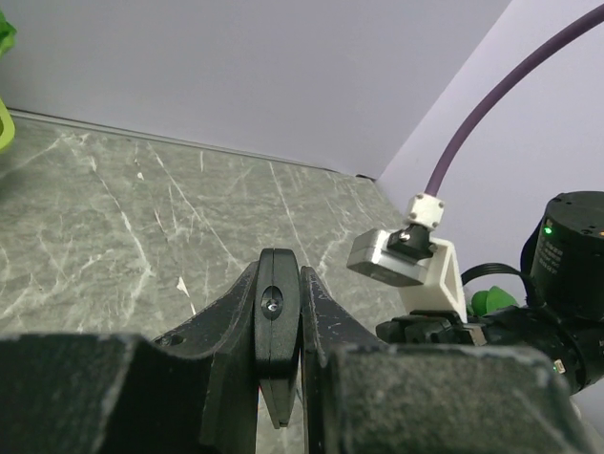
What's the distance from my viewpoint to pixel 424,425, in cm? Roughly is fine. 3 centimeters
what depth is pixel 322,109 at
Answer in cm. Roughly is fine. 76 centimeters
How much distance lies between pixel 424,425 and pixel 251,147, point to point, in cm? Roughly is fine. 74 centimeters
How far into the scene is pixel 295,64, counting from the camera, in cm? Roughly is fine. 65 centimeters
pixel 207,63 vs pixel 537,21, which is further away pixel 537,21
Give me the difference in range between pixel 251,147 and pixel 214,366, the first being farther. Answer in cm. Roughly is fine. 69 centimeters
